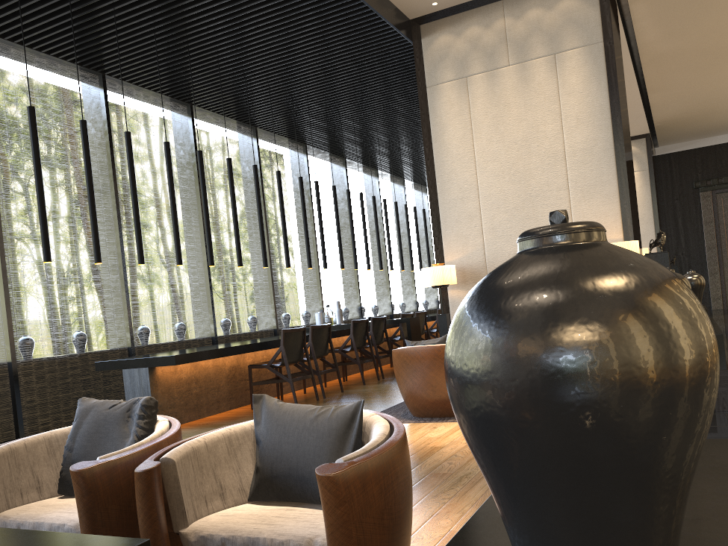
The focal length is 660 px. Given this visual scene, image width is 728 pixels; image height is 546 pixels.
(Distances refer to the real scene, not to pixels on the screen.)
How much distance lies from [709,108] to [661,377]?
15583 millimetres

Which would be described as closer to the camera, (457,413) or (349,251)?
(457,413)

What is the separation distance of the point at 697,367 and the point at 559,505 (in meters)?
0.20

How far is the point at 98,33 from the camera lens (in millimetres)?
6752

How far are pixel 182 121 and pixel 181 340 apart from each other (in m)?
3.00

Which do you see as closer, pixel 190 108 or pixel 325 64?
pixel 325 64

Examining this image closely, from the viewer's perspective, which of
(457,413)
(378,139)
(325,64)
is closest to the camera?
(457,413)

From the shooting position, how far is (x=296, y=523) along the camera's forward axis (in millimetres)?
1801

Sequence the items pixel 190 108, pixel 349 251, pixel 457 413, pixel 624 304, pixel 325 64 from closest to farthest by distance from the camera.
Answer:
pixel 624 304, pixel 457 413, pixel 325 64, pixel 190 108, pixel 349 251

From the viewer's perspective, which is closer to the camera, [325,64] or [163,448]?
[163,448]

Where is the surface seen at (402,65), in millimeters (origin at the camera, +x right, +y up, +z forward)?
(486, 2593, 8457)

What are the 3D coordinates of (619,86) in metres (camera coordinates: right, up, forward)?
(2.62, 1.91, 6.92)

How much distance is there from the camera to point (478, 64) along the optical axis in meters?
7.43

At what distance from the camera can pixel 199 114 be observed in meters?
9.32

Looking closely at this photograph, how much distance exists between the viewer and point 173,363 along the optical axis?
598cm

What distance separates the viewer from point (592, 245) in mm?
747

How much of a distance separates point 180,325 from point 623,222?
17.6 feet

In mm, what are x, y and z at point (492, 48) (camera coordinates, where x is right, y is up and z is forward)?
(1397, 2440, 7365)

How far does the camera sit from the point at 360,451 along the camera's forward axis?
1.68 m

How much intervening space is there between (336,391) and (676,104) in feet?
32.7

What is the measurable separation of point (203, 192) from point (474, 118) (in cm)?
308

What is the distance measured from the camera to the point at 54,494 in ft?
7.99

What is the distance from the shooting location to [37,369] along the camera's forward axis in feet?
21.3
